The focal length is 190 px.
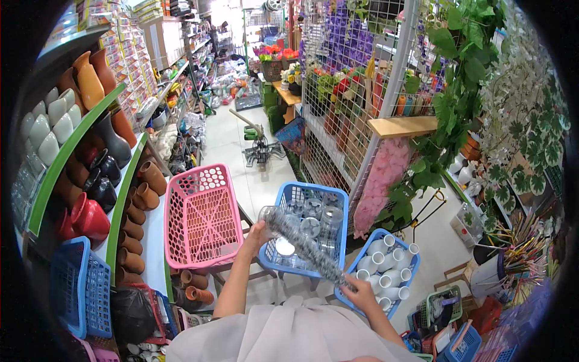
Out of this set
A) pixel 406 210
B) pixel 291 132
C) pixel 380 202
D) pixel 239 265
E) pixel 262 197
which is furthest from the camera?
pixel 262 197

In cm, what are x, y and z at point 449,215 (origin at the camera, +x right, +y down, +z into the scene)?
(179.9, 41.7, 153.0)

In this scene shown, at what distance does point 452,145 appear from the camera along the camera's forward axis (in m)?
0.550

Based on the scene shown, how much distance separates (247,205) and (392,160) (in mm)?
1377

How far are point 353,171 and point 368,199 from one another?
21.8 cm

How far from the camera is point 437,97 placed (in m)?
0.411

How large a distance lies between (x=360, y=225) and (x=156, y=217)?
119.3 centimetres

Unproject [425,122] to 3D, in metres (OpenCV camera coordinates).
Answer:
(0.517, -0.224, 0.566)

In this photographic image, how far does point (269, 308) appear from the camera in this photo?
28.5 centimetres

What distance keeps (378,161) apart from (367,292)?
19.50 inches

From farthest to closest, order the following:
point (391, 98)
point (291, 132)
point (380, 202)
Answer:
1. point (291, 132)
2. point (380, 202)
3. point (391, 98)

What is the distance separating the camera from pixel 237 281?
1.351 feet

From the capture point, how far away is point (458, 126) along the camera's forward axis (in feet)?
1.594

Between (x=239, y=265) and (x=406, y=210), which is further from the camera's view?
(x=406, y=210)

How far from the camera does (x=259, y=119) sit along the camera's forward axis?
268.4 centimetres

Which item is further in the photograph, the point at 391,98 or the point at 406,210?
the point at 406,210

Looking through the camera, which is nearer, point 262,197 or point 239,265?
point 239,265

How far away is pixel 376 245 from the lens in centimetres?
80.1

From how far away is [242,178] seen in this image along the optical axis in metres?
1.922

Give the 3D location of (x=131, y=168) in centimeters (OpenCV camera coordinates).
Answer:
(-79.3, -5.5, 64.3)

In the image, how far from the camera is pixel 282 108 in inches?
83.49

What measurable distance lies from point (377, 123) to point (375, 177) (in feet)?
0.844

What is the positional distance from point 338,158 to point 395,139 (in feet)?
1.605
